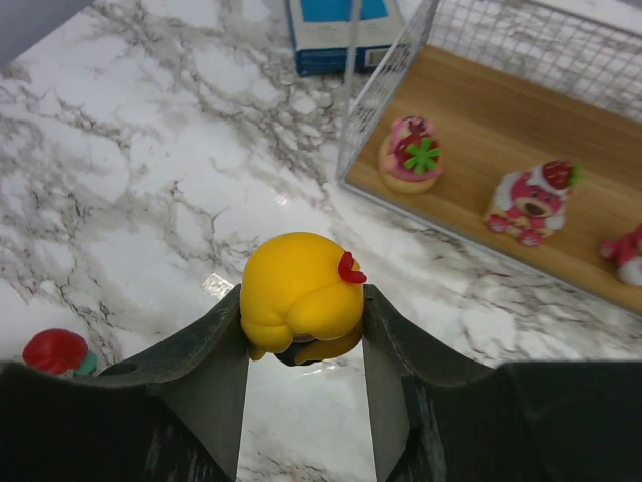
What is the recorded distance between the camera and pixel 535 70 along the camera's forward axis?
0.414m

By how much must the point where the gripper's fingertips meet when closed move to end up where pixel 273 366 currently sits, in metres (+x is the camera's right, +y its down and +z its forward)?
(-0.031, 0.071, 0.141)

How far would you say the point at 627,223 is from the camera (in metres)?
0.327

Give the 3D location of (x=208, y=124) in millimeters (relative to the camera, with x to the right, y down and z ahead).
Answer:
(-112, -115, 380)

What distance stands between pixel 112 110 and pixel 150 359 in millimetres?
384

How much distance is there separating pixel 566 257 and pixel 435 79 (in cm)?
20.8

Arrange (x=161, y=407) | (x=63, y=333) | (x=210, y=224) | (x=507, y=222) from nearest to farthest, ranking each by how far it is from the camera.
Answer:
(x=161, y=407) < (x=63, y=333) < (x=507, y=222) < (x=210, y=224)

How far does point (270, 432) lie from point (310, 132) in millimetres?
261

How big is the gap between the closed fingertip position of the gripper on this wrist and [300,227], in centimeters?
19.1

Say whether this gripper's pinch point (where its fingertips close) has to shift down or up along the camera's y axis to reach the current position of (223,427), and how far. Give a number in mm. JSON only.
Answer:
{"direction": "down", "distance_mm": 27}

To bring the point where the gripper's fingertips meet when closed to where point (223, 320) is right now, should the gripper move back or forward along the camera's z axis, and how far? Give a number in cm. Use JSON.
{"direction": "back", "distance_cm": 4.3}

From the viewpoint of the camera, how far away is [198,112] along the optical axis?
386mm

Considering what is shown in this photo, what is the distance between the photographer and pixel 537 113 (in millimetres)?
375

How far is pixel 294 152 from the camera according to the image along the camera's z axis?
36.8cm

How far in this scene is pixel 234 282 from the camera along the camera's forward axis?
316 mm

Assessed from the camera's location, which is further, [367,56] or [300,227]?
[367,56]

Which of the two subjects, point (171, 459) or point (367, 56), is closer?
point (171, 459)

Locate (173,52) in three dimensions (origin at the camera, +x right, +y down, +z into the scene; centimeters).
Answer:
(-16.2, -20.4, 41.9)

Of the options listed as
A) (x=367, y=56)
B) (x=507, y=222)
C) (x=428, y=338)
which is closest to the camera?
(x=428, y=338)

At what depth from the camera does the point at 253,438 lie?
27.1 centimetres

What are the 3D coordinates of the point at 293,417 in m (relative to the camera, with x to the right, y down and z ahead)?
(-0.021, 0.122, 0.276)

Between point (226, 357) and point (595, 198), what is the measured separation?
357 millimetres

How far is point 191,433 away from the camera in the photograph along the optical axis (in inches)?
2.97

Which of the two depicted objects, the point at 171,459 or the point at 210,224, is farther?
the point at 210,224

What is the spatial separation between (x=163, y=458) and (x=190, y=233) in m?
0.285

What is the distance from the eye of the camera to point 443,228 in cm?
33.2

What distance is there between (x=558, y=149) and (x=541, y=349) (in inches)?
7.29
